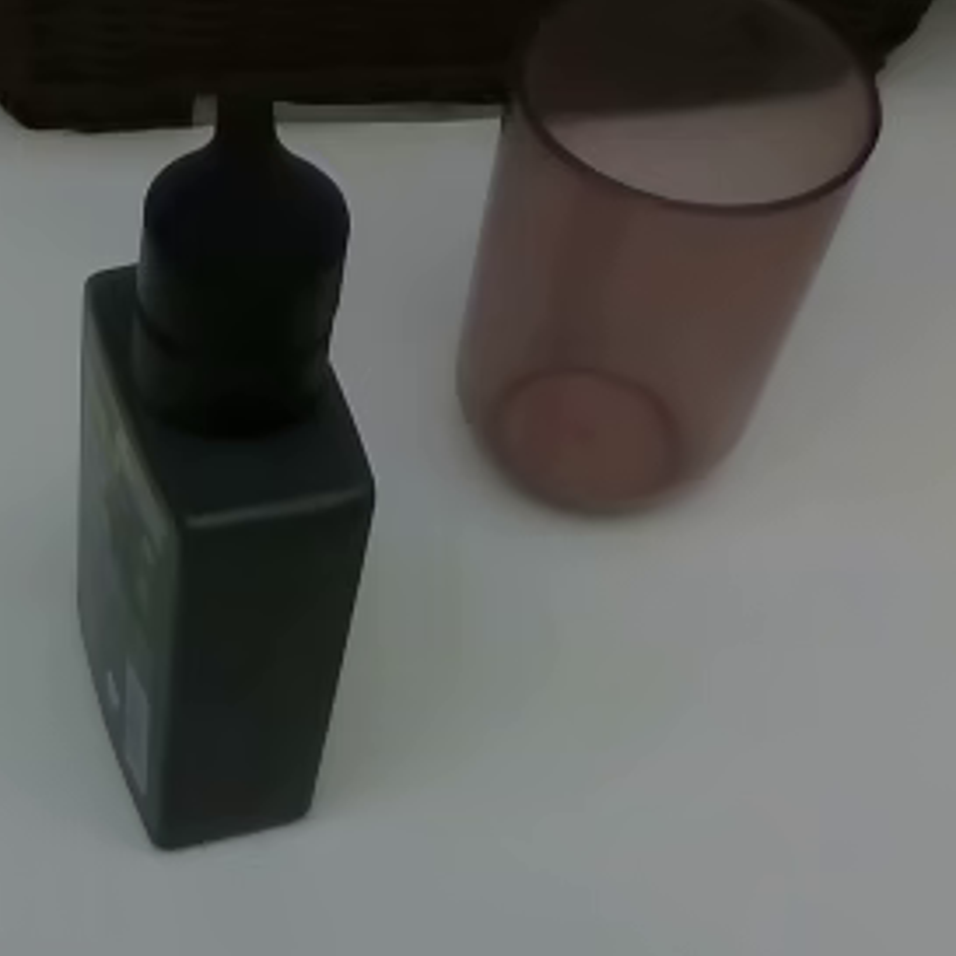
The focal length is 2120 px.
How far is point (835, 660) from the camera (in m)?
0.45
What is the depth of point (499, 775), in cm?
42.6
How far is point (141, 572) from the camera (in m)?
0.37
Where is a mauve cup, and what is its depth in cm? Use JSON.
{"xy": [688, 138], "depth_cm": 41.4}
